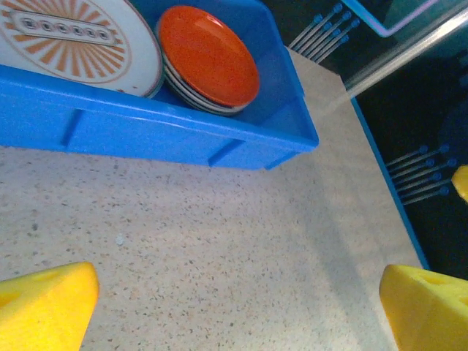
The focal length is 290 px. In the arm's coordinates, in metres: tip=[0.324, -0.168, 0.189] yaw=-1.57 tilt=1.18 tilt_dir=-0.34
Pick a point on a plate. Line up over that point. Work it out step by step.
Plate: pixel (203, 50)
Going straight down, the gripper lands at: (89, 323)
Gap right in the picture ≈ 0.040 m
Gap up in the picture ≈ 0.317 m
Picture right, in the arm's axes = (cos(yaw), sin(yaw)) = (cos(-1.57), sin(-1.57)) = (0.001, -1.000)
Picture up, in the arm's axes = (-sin(yaw), cos(yaw)) = (1.000, 0.001)
Move = gap right * picture right + gap up * picture up = 0.040 * (0.001, -1.000) + 0.317 * (1.000, 0.001) = (0.317, -0.040) m
Target = tip + move = (0.324, -0.168) + (0.317, -0.040) = (0.641, -0.208) m
Length of the move = sqrt(0.317^2 + (-0.040)^2) = 0.320 m
Already lined up (within 0.02 m)? 0.320 >= 0.02, so no
